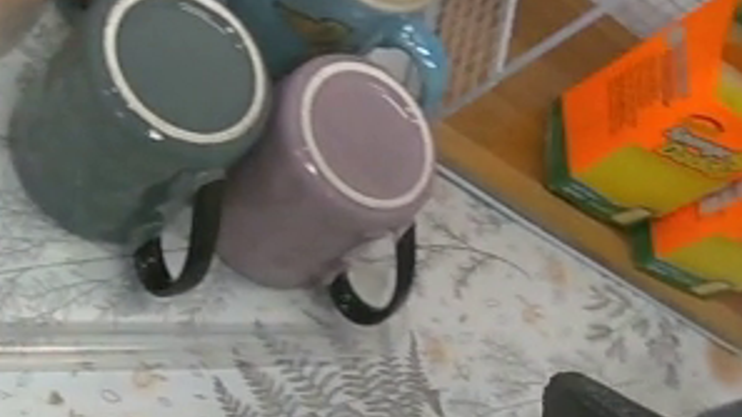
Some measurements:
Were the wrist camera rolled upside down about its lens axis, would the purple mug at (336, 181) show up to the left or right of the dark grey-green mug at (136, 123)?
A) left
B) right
A)

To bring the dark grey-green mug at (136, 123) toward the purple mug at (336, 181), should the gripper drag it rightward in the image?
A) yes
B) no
A)

